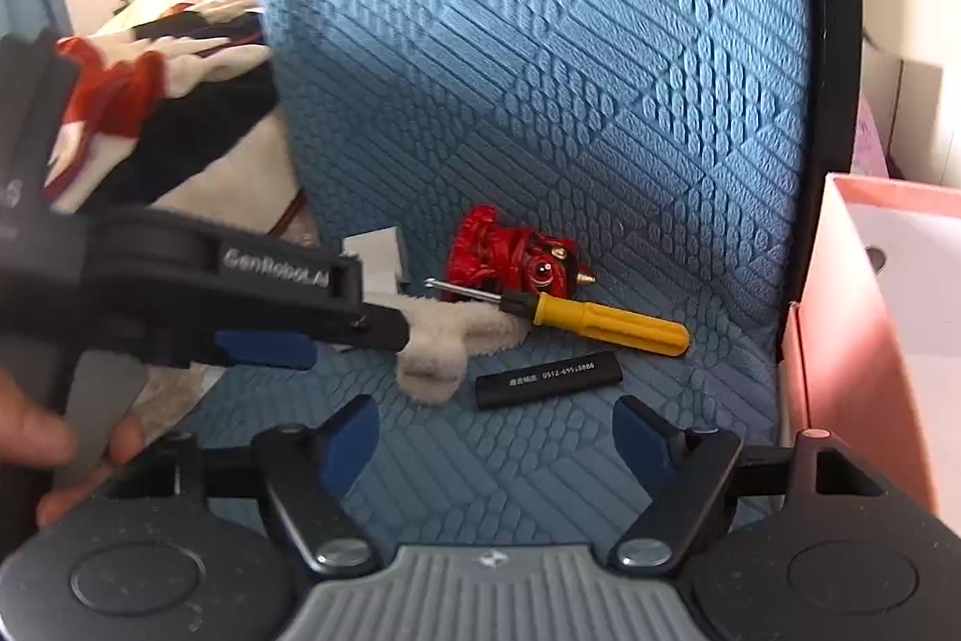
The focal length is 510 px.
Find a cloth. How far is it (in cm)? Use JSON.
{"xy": [447, 339], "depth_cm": 28.1}
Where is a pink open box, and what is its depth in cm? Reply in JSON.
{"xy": [854, 353], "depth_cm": 15.8}
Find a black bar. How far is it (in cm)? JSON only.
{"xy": [548, 378], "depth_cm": 28.1}
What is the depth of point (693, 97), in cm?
24.2
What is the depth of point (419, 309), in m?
0.293
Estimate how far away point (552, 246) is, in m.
0.311
